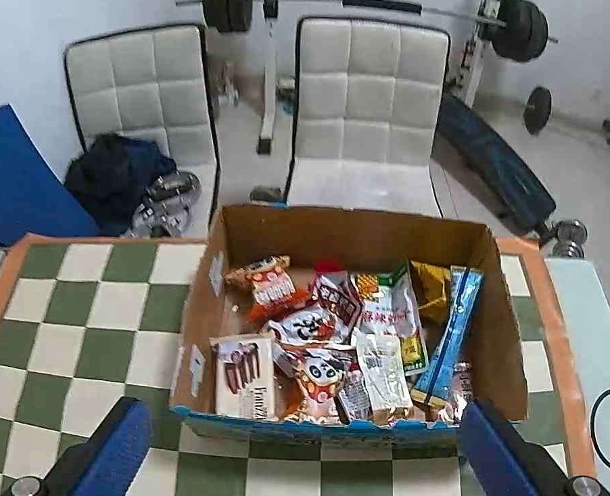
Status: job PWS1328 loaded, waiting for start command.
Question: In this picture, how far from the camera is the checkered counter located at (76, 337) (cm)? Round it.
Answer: The depth is 47 centimeters.

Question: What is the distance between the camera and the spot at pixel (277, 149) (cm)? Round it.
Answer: It's roughly 180 centimeters from the lens.

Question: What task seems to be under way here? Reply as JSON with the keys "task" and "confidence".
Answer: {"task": "picking or packing packaged items in an open cardboard box", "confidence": "medium"}

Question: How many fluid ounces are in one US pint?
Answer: 16 fluid ounces

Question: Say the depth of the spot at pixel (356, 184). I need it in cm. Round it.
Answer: Close to 108 centimeters.

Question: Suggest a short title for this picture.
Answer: Box of packets on a checkered table

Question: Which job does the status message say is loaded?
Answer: PWS1328

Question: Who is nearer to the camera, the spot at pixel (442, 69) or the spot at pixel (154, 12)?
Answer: The spot at pixel (442, 69) is closer.

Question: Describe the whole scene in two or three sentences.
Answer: An open cardboard box holding a mix of colorful packets sits on a green and white checkered surface with an orange border. Two blue gripper fingers reach in from the bottom corners. Behind it are two white padded chairs, one with dark fabric on it, and some weightlifting equipment.

